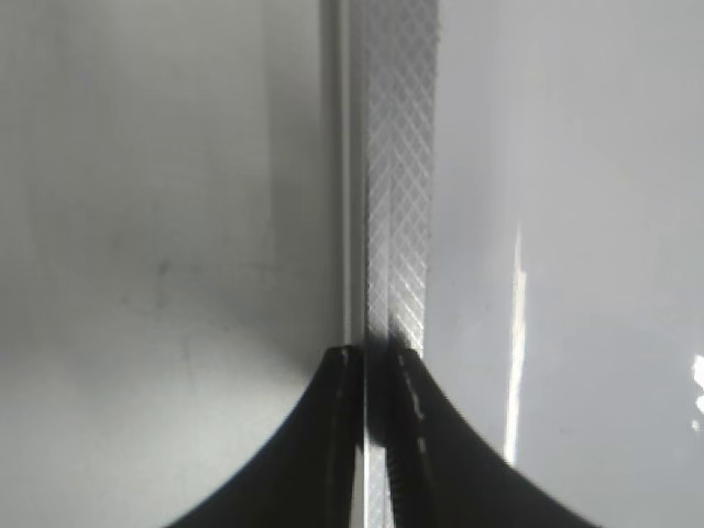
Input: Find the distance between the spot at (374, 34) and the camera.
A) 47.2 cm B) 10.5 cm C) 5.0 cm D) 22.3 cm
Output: B)
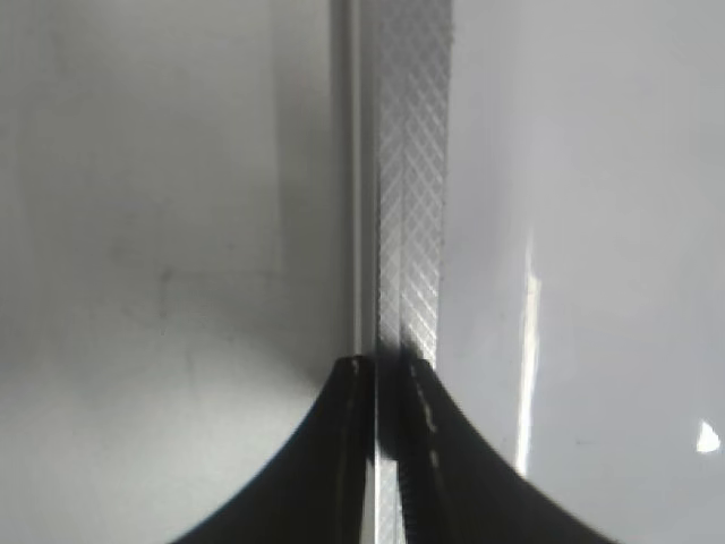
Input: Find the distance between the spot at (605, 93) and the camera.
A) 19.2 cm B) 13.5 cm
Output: B)
